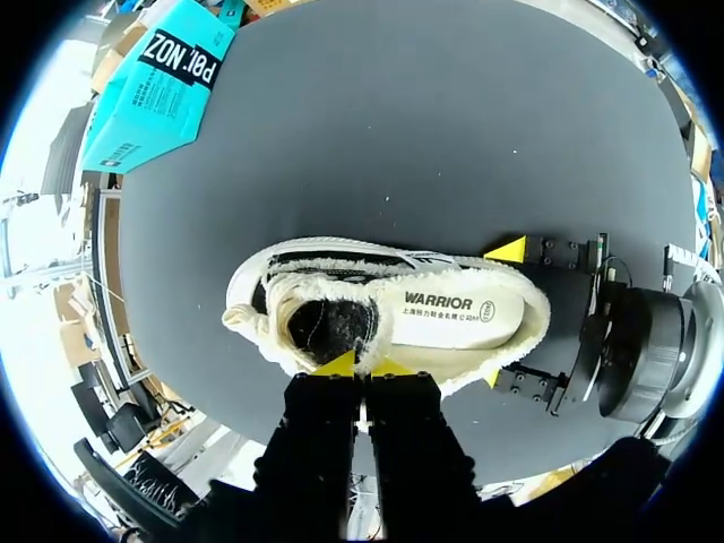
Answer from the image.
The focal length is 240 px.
how far away is the surface at 399,118 from the camera in this shot
In centimetres, please.
18.0 centimetres.
I need to know: is the surface at 295,391 over 20 centimetres from the camera? Write 1 for yes and 0 for no.
0
How far is it from the surface at 474,390 over to the surface at 456,98 in centimetres?
It comes to 27.3 centimetres.
How far is it from the surface at 371,100 over to the surface at 295,391 in centimetres?
Roughly 22.8 centimetres.
Quick one: depth of the surface at 371,100 in centimetres?
The surface at 371,100 sits about 18.3 centimetres away.
